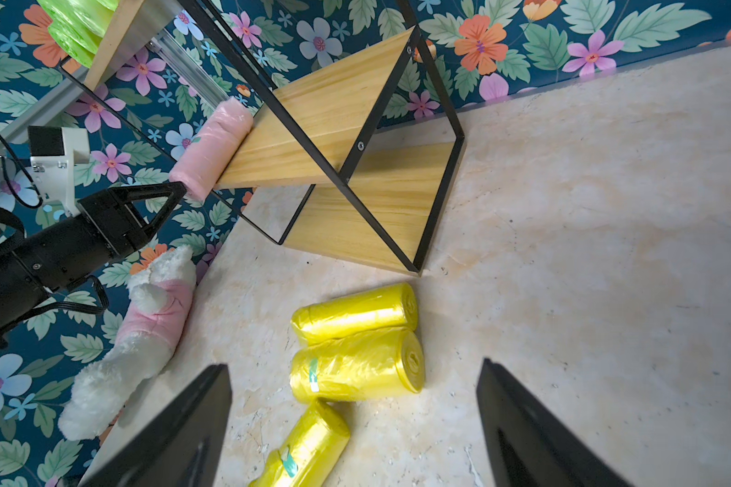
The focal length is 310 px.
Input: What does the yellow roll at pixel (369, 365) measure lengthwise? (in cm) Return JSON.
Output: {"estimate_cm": 13.8}
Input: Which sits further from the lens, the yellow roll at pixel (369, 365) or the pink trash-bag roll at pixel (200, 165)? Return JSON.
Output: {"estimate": "pink trash-bag roll"}
